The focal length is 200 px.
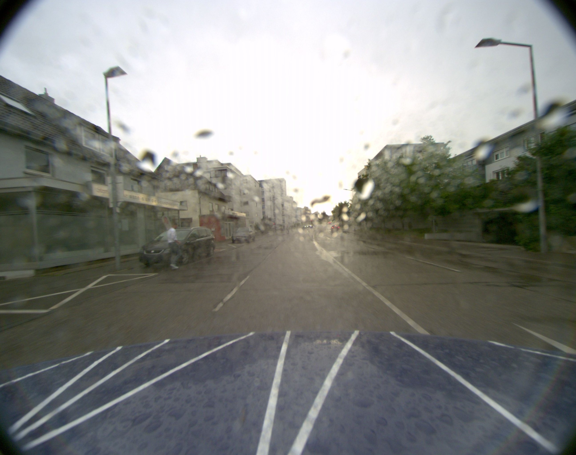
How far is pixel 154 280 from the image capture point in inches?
278

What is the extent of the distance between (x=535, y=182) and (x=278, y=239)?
2193 cm

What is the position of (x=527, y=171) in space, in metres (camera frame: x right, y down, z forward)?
(9.93, -2.42, 8.44)

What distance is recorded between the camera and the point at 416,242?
50.9 ft

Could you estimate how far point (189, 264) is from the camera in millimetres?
9793

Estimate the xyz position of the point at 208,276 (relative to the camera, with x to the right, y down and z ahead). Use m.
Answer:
(-2.98, 1.71, 7.49)

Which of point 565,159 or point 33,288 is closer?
point 33,288

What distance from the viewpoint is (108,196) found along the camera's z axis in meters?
8.17

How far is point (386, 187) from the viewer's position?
2306 centimetres

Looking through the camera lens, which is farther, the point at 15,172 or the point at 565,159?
the point at 15,172

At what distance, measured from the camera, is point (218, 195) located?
2984 centimetres

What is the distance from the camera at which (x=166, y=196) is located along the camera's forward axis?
25.1 meters

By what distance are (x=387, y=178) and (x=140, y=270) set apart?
22.1 metres

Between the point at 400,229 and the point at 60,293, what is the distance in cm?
2961

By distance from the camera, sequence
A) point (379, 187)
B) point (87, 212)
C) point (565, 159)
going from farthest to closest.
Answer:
point (379, 187)
point (87, 212)
point (565, 159)

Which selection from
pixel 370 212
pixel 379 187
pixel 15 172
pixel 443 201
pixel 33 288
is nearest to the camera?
pixel 33 288

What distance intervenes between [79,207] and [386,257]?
1640 centimetres

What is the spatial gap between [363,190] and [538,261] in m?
28.0

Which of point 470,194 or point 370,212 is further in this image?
point 370,212

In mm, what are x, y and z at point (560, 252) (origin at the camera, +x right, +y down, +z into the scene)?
(10410, 863, 7759)

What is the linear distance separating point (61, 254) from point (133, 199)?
4.09 m

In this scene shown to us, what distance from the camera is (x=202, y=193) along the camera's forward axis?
1010 inches

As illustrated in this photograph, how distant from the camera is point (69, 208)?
440 inches
